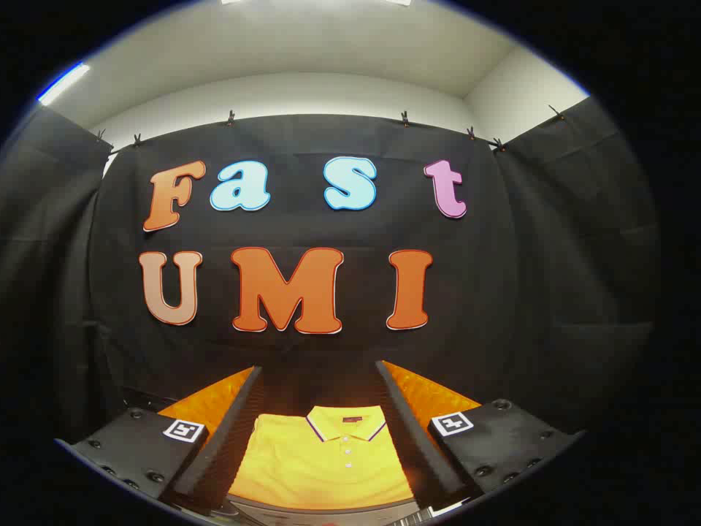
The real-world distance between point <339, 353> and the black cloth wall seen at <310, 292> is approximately 10.8in.
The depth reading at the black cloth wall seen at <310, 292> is 30.6in.
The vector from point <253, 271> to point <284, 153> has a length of 22.5in.
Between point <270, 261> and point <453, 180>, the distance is 34.2in.
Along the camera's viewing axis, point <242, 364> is 28.4in out.
